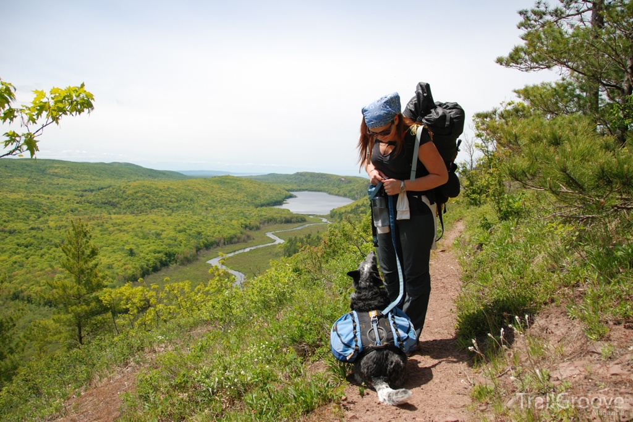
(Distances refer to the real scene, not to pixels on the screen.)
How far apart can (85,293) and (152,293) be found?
645 cm

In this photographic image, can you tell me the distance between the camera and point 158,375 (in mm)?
3688

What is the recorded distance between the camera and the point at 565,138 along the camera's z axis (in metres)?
2.87

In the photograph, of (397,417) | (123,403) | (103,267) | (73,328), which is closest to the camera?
(397,417)

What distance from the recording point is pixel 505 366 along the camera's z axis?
2.11 m

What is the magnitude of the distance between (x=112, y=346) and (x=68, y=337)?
70.0 feet

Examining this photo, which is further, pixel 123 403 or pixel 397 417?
pixel 123 403

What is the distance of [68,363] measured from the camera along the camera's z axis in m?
12.9

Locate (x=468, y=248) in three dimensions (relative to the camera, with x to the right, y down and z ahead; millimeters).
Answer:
(2398, 596, 5012)

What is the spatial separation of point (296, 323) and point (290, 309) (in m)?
0.81

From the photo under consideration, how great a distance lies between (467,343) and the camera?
8.59 ft

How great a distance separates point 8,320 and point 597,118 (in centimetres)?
3187

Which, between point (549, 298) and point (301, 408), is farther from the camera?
point (549, 298)

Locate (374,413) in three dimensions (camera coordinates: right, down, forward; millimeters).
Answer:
(381, 1317, 2066)

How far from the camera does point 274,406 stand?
226 cm

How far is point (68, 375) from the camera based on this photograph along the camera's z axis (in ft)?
25.6

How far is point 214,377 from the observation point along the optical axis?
9.59 feet

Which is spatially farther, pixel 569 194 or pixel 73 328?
pixel 73 328

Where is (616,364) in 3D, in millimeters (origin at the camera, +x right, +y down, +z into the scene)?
(1648, 845, 1741)

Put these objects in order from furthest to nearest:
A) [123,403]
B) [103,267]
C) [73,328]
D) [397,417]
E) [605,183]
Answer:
[103,267], [73,328], [123,403], [605,183], [397,417]

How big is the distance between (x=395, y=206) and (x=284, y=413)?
1653mm

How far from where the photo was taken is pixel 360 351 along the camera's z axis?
2.27 m

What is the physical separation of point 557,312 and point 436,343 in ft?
3.19
